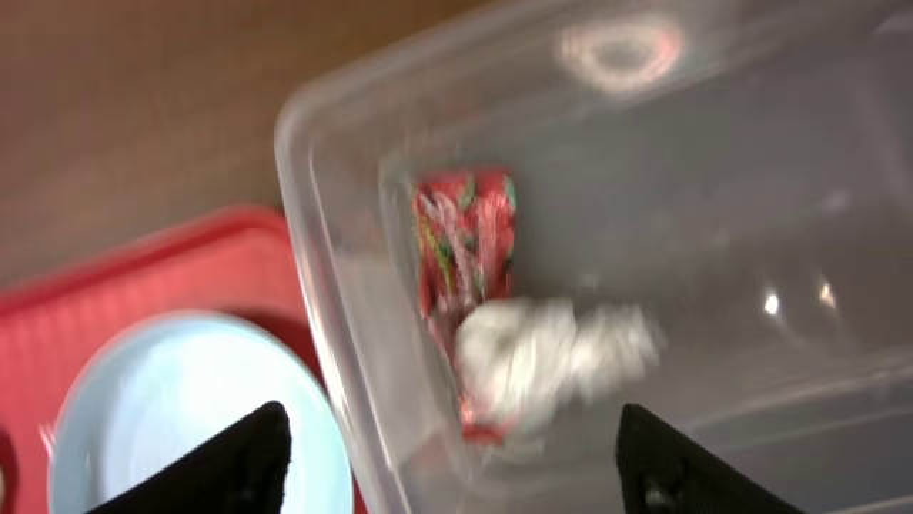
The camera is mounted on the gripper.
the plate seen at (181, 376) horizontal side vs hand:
left
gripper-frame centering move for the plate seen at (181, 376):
16.3 cm to the left and 10.9 cm down
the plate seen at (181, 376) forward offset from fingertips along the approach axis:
14.7 cm
